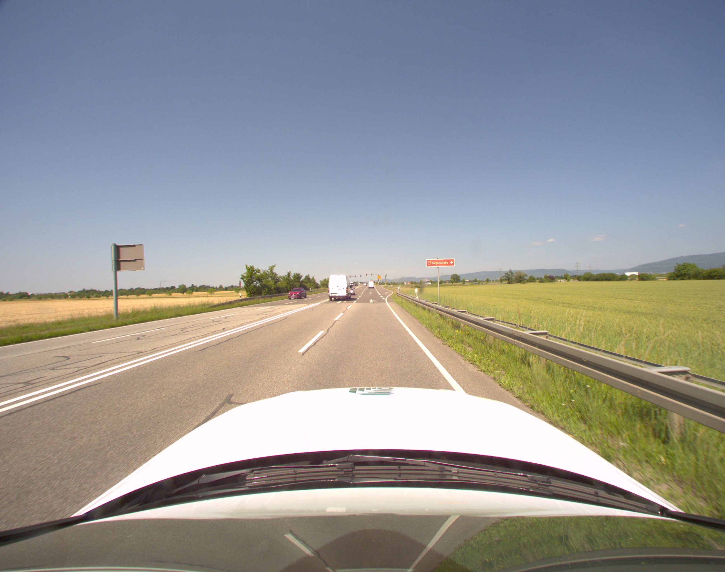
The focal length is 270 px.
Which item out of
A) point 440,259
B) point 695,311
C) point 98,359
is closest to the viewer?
point 98,359

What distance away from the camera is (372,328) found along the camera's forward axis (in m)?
9.78

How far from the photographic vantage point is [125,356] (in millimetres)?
6289

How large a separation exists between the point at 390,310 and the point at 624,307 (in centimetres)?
1798

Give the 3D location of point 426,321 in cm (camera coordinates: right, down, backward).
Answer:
(230, 143, -1067)

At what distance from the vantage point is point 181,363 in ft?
18.4

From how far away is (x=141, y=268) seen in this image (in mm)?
18861

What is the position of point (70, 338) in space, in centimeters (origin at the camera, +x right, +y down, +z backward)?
(-1137, 203, -1039)

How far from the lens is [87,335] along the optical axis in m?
10.9

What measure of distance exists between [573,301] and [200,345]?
31.5 m

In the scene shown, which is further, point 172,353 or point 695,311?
point 695,311

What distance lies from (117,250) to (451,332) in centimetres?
2297

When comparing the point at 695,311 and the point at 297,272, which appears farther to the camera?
the point at 297,272

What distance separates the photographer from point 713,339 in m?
7.76

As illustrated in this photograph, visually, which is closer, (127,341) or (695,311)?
(127,341)

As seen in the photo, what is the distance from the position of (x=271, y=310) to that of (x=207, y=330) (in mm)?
8776

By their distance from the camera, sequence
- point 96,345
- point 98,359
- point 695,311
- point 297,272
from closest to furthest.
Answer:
point 98,359 < point 96,345 < point 695,311 < point 297,272

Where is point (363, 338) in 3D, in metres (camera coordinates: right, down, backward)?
(-0.13, 1.57, -7.94)

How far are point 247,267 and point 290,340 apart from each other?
38.2 metres

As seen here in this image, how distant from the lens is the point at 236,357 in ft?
19.6

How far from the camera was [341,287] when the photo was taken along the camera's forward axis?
86.5ft

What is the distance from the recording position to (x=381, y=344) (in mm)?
7177

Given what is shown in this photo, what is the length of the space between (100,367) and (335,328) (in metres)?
6.07
